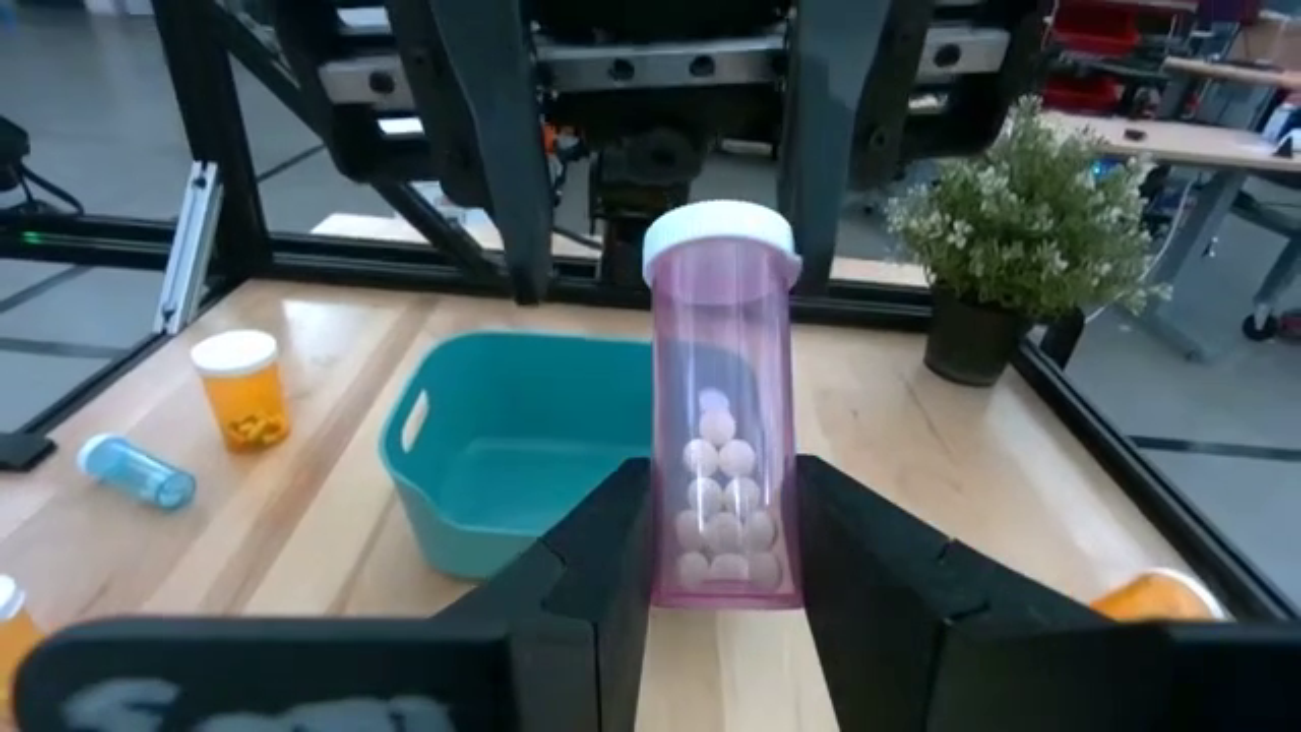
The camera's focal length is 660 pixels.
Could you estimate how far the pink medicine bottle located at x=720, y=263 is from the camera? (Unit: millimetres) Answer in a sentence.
The pink medicine bottle located at x=720, y=263 appears at a camera distance of 105 millimetres.
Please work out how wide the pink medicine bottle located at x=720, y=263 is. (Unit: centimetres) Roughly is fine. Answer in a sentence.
The breadth of the pink medicine bottle located at x=720, y=263 is about 2 centimetres.
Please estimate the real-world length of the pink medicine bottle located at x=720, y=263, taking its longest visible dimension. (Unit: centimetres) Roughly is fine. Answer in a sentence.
The real-world length of the pink medicine bottle located at x=720, y=263 comes to approximately 6 centimetres.
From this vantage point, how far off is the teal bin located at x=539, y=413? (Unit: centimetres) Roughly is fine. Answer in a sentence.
The teal bin located at x=539, y=413 sits 43 centimetres from the camera.
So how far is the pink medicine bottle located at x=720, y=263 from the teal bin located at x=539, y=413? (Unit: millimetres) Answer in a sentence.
The direct distance between the pink medicine bottle located at x=720, y=263 and the teal bin located at x=539, y=413 works out to 344 millimetres.
